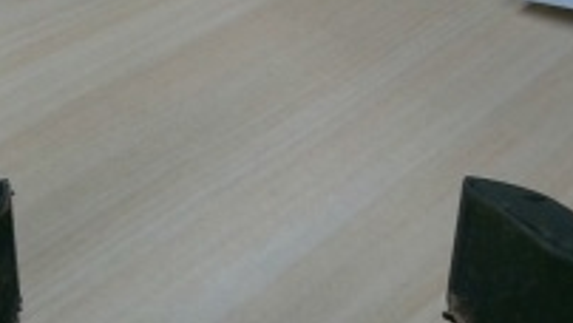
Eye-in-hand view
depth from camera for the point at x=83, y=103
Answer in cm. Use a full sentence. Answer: The depth of the point at x=83, y=103 is 18.1cm.
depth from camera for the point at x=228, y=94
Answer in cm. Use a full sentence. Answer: The depth of the point at x=228, y=94 is 19.3cm.
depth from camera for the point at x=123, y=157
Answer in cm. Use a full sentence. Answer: The depth of the point at x=123, y=157 is 17.2cm.
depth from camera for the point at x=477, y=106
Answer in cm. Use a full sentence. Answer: The depth of the point at x=477, y=106 is 20.8cm.
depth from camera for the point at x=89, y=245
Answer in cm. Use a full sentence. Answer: The depth of the point at x=89, y=245 is 15.3cm.
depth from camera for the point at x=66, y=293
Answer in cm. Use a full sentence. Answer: The depth of the point at x=66, y=293 is 14.4cm.
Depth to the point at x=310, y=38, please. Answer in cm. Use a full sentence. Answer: As far as I can tell, the point at x=310, y=38 is 21.5cm from the camera.
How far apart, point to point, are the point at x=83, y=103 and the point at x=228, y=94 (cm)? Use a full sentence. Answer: The distance separating the point at x=83, y=103 and the point at x=228, y=94 is roughly 4.5cm.
